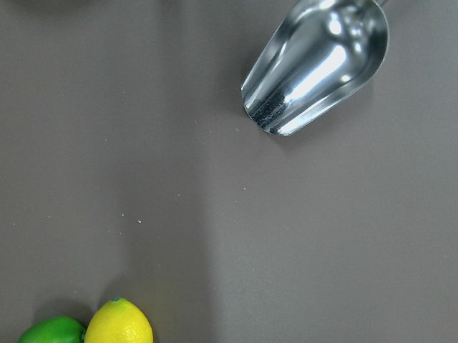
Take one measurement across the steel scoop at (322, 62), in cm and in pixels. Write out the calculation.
True size ≈ 9.5 cm
Opposite edges: (277, 29), (358, 89)
Size in the image = √((358 − 277)² + (89 − 29)²) = 101 px
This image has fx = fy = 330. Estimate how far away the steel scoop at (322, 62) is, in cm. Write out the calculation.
Depth = focal length × true size ÷ size in the image = 330 × 9.5 ÷ 101 = 31.0 cm
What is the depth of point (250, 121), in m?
0.346
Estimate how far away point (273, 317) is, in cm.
35.6
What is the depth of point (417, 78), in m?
0.334
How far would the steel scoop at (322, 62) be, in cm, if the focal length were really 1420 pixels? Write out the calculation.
Depth = focal length × true size ÷ size in the image = 1420 × 9.5 ÷ 101 = 133.6 cm
